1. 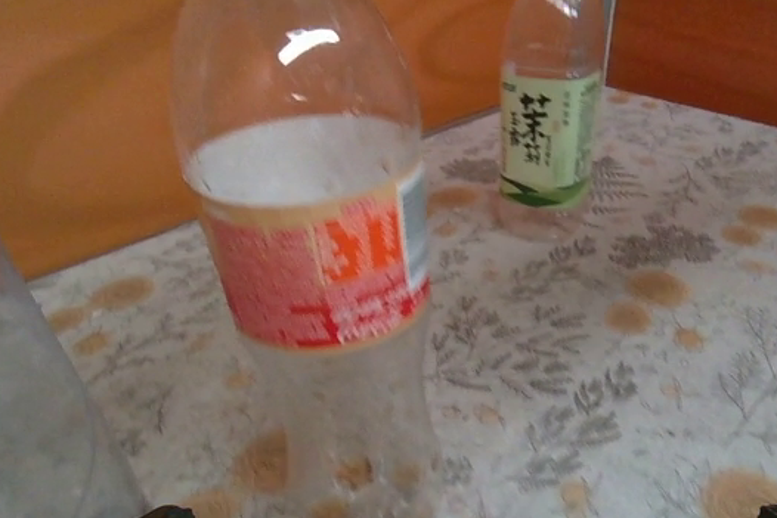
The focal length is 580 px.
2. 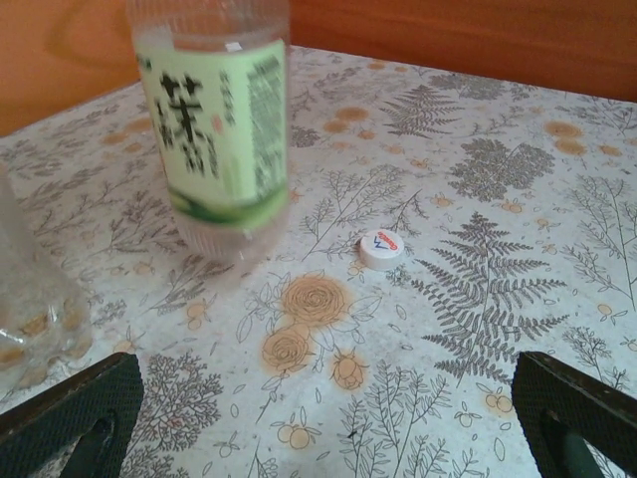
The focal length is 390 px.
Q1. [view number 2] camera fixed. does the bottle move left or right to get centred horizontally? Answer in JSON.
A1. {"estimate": "right"}

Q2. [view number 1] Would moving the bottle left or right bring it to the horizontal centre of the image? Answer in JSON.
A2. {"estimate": "left"}

